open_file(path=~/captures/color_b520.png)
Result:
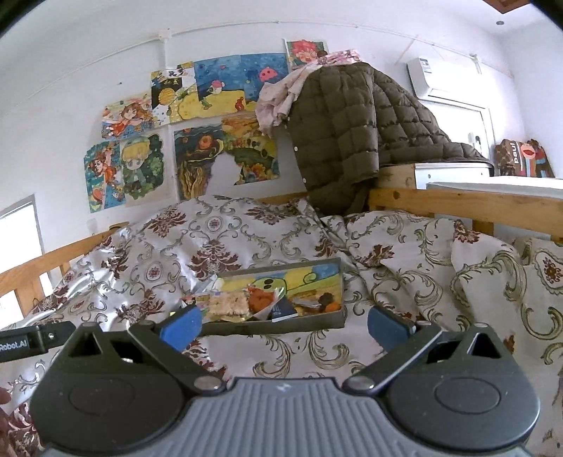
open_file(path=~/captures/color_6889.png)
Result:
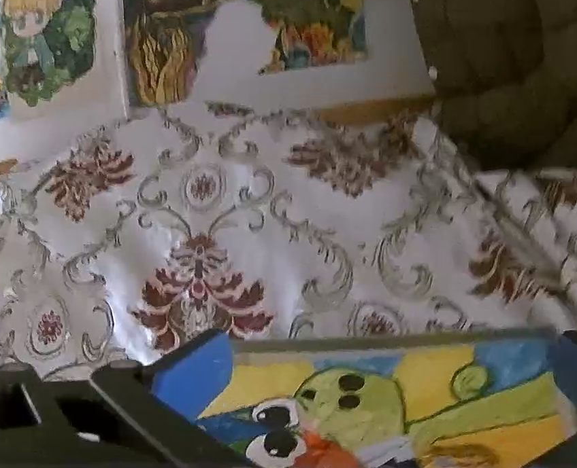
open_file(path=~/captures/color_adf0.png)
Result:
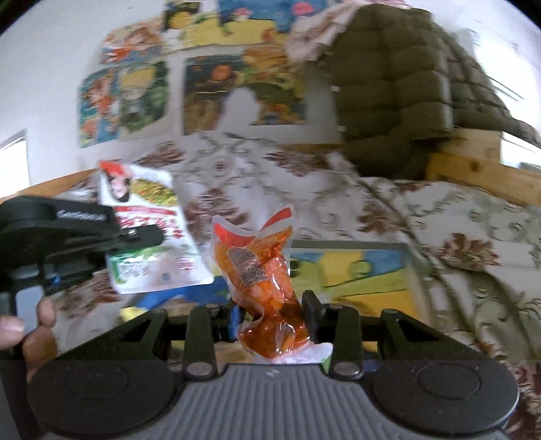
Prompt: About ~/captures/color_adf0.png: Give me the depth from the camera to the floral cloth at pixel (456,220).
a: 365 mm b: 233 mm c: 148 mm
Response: a

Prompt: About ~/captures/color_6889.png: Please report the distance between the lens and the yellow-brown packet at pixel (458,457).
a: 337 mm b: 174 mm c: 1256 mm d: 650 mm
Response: a

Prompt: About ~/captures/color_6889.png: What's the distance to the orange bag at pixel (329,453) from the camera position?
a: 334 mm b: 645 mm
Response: a

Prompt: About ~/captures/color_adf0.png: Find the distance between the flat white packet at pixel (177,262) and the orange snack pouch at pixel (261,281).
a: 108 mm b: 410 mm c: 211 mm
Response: a

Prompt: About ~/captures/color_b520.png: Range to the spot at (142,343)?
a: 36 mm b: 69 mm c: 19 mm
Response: b

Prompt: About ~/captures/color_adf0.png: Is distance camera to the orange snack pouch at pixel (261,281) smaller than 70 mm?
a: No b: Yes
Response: a

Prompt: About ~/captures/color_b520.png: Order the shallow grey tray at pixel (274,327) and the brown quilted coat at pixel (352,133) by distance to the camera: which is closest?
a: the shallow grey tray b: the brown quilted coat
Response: a

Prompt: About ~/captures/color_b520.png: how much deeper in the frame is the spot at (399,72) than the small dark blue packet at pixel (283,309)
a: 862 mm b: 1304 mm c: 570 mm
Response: a

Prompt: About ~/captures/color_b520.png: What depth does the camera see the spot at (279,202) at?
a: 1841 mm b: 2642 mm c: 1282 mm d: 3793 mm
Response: c

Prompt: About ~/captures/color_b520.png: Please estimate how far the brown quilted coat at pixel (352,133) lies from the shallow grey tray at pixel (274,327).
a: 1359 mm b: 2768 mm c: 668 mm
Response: c

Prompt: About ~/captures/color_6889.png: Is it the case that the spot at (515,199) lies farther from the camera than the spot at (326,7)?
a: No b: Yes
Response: a

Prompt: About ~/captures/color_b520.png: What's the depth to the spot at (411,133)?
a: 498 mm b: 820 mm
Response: b

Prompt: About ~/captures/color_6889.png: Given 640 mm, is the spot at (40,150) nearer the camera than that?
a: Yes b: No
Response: b

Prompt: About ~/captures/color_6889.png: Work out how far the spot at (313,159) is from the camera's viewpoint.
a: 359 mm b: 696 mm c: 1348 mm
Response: b

